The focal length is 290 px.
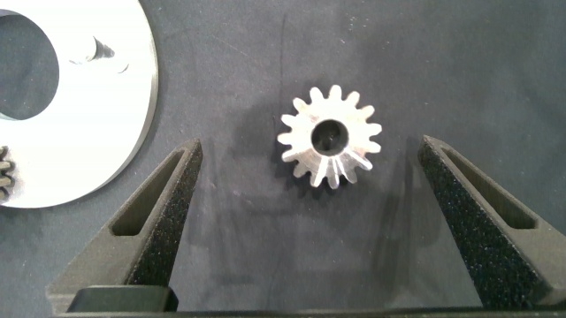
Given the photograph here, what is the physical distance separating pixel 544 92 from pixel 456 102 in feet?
0.130

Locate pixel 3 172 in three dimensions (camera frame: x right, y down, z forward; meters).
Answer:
(-0.140, 0.007, 0.142)

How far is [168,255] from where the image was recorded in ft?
0.290

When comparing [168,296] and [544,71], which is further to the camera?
[544,71]

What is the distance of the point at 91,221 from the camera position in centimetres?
15.4

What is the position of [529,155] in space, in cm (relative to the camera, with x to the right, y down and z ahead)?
(11.7, -0.2, 13.7)

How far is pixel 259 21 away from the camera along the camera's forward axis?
134 millimetres

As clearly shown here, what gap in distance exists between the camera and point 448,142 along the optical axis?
13.8 centimetres

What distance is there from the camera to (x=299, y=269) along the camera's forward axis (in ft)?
0.499

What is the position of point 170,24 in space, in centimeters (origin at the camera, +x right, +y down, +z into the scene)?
(-5.6, -6.5, 13.6)

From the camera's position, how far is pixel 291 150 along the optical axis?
11.8 centimetres

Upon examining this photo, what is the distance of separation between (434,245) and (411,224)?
0.054 ft

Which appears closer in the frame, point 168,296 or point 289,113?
point 168,296

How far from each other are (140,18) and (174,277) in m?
0.133

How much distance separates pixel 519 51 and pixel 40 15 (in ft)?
0.722

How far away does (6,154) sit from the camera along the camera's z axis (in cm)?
14.1

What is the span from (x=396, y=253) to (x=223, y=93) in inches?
4.71

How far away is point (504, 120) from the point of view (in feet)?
0.444

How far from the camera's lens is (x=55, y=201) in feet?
0.474

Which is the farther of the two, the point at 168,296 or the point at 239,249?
the point at 239,249

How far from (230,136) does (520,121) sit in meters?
0.139
